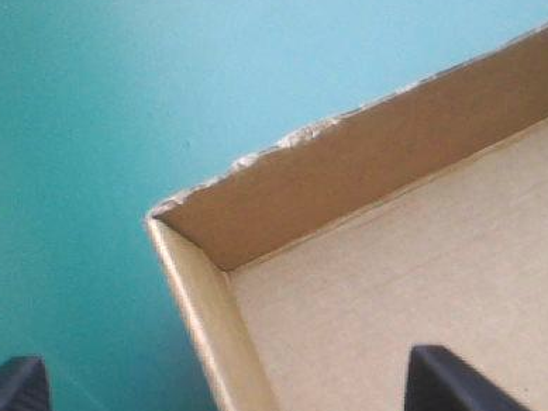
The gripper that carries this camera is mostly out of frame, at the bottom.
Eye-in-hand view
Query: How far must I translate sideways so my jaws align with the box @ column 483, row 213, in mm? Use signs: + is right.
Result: 106
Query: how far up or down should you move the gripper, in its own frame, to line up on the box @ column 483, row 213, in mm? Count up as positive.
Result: -26
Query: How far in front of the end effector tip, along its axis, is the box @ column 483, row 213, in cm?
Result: 16.1
